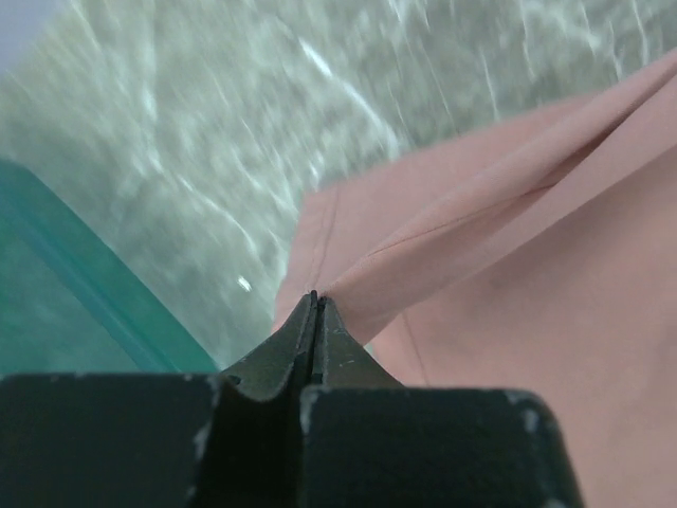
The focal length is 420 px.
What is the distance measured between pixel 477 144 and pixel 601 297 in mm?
119

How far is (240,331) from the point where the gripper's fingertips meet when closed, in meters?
0.17

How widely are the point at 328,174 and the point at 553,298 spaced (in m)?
0.17

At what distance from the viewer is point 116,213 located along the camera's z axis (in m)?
0.33

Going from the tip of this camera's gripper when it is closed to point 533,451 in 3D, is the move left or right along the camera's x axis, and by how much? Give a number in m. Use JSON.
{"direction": "right", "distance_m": 0.020}

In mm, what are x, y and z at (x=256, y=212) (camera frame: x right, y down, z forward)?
(-58, -32, 298)

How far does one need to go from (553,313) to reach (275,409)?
0.25 meters

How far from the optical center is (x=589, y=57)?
0.24 metres

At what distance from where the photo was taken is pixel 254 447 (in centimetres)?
5.1

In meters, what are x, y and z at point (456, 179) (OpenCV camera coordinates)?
(0.073, -0.047, 0.251)

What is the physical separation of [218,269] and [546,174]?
226 mm

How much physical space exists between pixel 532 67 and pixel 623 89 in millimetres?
51

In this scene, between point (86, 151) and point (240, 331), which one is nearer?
point (240, 331)

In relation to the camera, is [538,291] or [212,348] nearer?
[538,291]

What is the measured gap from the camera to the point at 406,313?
0.906ft

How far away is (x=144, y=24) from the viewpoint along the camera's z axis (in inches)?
12.27

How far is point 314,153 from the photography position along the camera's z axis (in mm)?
285

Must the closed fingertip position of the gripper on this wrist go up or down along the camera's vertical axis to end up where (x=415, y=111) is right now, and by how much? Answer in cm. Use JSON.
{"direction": "up", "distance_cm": 11.1}

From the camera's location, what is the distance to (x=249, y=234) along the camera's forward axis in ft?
0.98

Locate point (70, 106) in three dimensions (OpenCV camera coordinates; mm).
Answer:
(-217, -122, 332)

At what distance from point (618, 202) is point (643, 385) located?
11.0cm

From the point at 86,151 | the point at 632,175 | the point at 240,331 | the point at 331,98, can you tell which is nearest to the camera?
the point at 632,175

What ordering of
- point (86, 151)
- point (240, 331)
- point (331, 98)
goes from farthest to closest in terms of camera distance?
point (86, 151) → point (240, 331) → point (331, 98)

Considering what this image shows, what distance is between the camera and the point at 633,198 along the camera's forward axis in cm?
23.6

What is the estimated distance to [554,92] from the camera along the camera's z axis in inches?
9.69

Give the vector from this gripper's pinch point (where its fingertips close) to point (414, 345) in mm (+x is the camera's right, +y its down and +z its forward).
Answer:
(57, 41, 127)
